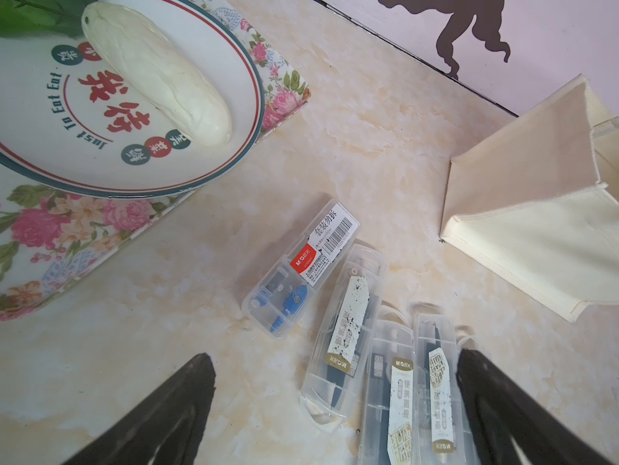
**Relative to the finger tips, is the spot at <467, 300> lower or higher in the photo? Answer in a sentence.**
The spot at <467, 300> is higher in the photo.

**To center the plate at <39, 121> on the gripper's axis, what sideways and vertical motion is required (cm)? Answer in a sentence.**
The sideways and vertical offset from the gripper's axis to the plate at <39, 121> is 20.6 centimeters left and 6.5 centimeters up.

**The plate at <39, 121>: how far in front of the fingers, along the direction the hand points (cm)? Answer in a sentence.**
The forward offset of the plate at <39, 121> from the gripper's fingertips along the gripper's pointing direction is 13.0 centimeters.

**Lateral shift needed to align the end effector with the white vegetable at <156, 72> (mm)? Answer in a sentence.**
The lateral move that lines the hand up with the white vegetable at <156, 72> is 125 millimeters left.

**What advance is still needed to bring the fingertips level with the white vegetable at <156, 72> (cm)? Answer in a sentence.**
Depth-wise, along the approach, the white vegetable at <156, 72> lies in front of the fingers by 14.7 centimeters.

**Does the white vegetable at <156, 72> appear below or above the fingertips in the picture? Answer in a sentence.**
In the picture, the white vegetable at <156, 72> is above the fingertips.

